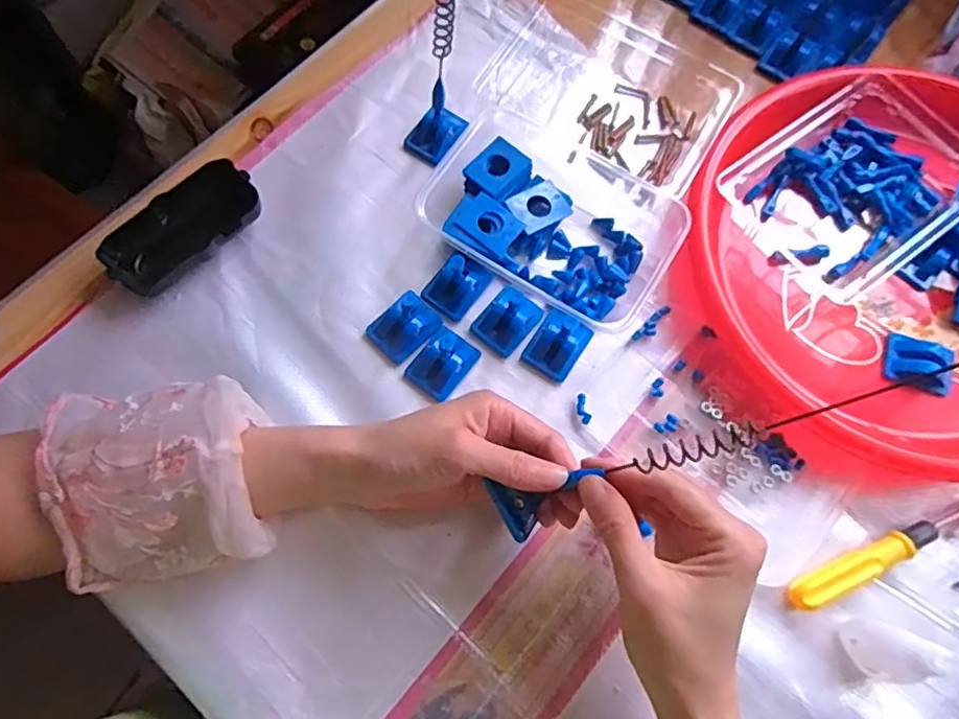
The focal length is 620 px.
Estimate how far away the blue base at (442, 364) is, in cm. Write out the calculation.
Opposite edges: (463, 339), (420, 390)
Real size ≈ 4.4 cm
Apparent size = √((463 − 420)² + (390 − 339)²) = 67 px
Distance = focal length × real size ÷ apparent size = 620 × 4.4 ÷ 67 = 40.7 cm
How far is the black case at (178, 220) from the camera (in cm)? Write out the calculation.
Opposite edges: (115, 280), (249, 173)
Real size ≈ 11.7 cm
Apparent size = √((249 − 115)² + (280 − 173)²) = 171 px
Distance = focal length × real size ÷ apparent size = 620 × 11.7 ÷ 171 = 42.4 cm
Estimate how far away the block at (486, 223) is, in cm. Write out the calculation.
Opposite edges: (456, 207), (513, 242)
Real size ≈ 4.7 cm
Apparent size = √((513 − 456)² + (242 − 207)²) = 67 px
Distance = focal length × real size ÷ apparent size = 620 × 4.7 ÷ 67 = 43.5 cm
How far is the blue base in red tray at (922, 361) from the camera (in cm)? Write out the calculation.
Opposite edges: (883, 358), (952, 375)
Real size ≈ 4.7 cm
Apparent size = √((952 − 883)² + (375 − 358)²) = 71 px
Distance = focal length × real size ÷ apparent size = 620 × 4.7 ÷ 71 = 41.0 cm
